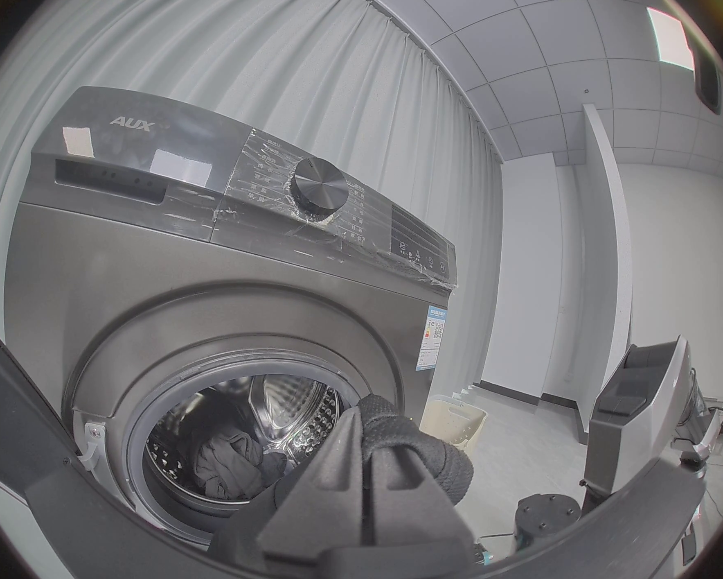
Comparing how far the surface at (390, 367) and the surface at (468, 156) are from the camera, the farther is the surface at (468, 156).
Comparing how far the surface at (375, 290) and the surface at (175, 292) are from the camera, the farther is the surface at (375, 290).
Relative to the camera, the surface at (464, 198) sits at a depth of 153.6 cm.
From the viewpoint of this photo, the surface at (501, 141) is 203.1 cm away.
Between the surface at (468, 156) and the surface at (375, 290), the distance is 205.3 cm.
The camera's distance to the surface at (325, 166) comes out to 19.9 cm.
